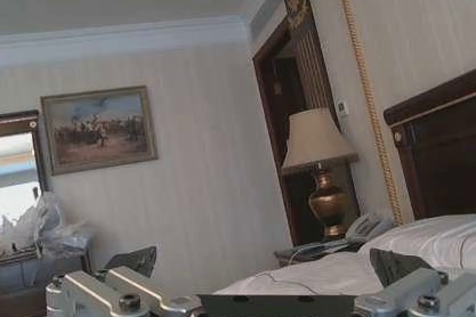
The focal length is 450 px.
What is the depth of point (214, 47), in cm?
384.5
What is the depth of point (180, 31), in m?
3.791
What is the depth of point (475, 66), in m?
1.647
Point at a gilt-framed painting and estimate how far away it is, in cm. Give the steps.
Position in the image: (101, 128)
Edge pixels: (47, 136), (151, 120)
Apparent size = √((151 - 47)² + (136 - 120)²) = 105 px
True size ≈ 79.0 cm
Depth = focal length × true size / apparent size = 450 × 79.0 / 105 = 338.6 cm
